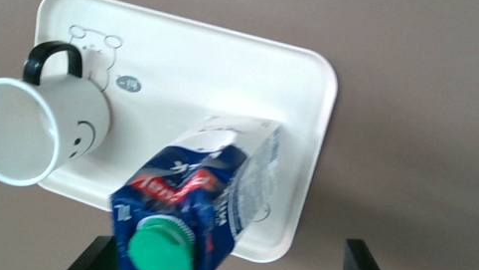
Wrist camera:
Tell the distance of the fingers tips to the green cap.
I'd put it at 4.6 centimeters.
Where's the cup relative to the claw, left or right?
left
Would the cup remain out ahead of the end effector after it moves 58 centimeters forward? Answer yes or no.
no
